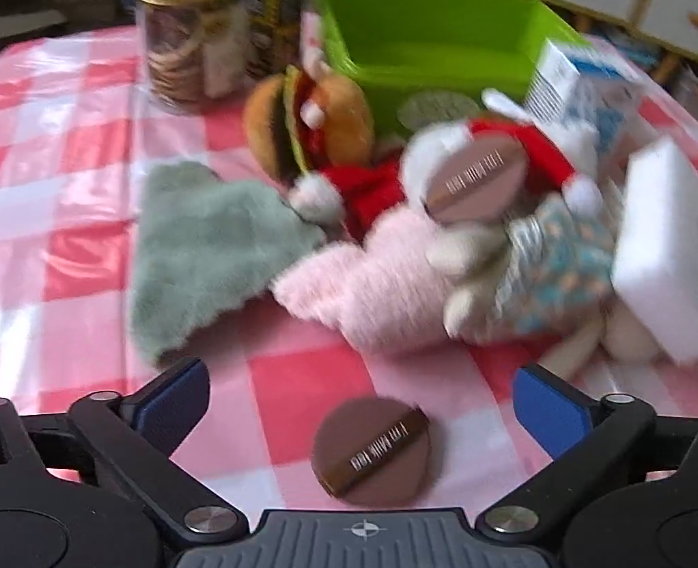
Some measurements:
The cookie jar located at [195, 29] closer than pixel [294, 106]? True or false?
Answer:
false
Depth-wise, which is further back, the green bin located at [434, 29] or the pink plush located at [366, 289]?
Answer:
the green bin
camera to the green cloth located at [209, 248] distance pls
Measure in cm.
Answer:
about 26.6cm
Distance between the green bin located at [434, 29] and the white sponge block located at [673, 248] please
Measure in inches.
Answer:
about 15.0in
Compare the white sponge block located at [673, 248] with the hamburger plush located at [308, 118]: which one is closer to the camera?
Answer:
the white sponge block
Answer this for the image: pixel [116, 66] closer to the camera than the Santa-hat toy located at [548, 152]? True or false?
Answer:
false
